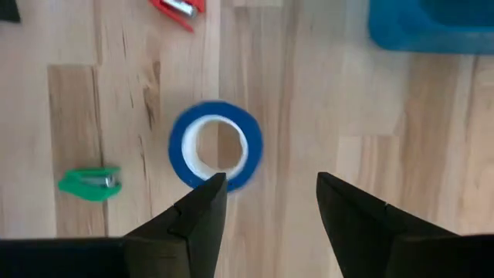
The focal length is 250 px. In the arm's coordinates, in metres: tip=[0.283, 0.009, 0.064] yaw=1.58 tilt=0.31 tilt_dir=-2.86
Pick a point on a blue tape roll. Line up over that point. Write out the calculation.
Blue tape roll: pixel (210, 111)
Spot straight below the gripper: (274, 158)
Gap right in the image ≈ -0.042 m
Gap up in the image ≈ 0.033 m
Image right, in the arm's axes = (cos(yaw), sin(yaw)) = (cos(1.58), sin(1.58)) = (-0.009, 1.000)
Image up, in the arm's axes = (-sin(yaw), cos(yaw)) = (-1.000, -0.009)
Move = gap right · image right + gap up · image up = -0.042 · (-0.009, 1.000) + 0.033 · (-1.000, -0.009) = (-0.033, -0.042) m
Target = tip + move = (0.283, 0.009) + (-0.033, -0.042) = (0.250, -0.033) m
Length of the move = √((-0.033)² + (-0.042)²) = 0.053 m
Already lined up (within 0.02 m)? 0.053 ≥ 0.02, so no
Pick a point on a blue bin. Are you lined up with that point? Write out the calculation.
Blue bin: pixel (440, 26)
Spot straight below the gripper: (274, 158)
Gap right in the image ≈ 0.072 m
Gap up in the image ≈ 0.068 m
Image right, in the arm's axes = (cos(yaw), sin(yaw)) = (cos(1.58), sin(1.58)) = (-0.009, 1.000)
Image up, in the arm's axes = (-sin(yaw), cos(yaw)) = (-1.000, -0.009)
Move = gap right · image right + gap up · image up = 0.072 · (-0.009, 1.000) + 0.068 · (-1.000, -0.009) = (-0.069, 0.071) m
Target = tip + move = (0.283, 0.009) + (-0.069, 0.071) = (0.214, 0.080) m
Length of the move = √((-0.069)² + 0.071²) = 0.099 m
Lined up (within 0.02 m)? 0.099 ≥ 0.02, so no
